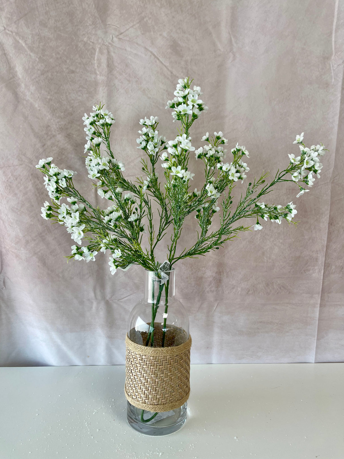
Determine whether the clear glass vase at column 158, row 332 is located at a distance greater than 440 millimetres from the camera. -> yes
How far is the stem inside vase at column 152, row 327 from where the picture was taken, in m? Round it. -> It's about 0.87 metres away.
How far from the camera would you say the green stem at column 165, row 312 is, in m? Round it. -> 0.87 metres.
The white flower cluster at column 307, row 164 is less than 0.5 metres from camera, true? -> no
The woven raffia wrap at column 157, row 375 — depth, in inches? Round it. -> Roughly 33 inches.
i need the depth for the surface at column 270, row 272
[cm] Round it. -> About 104 centimetres.
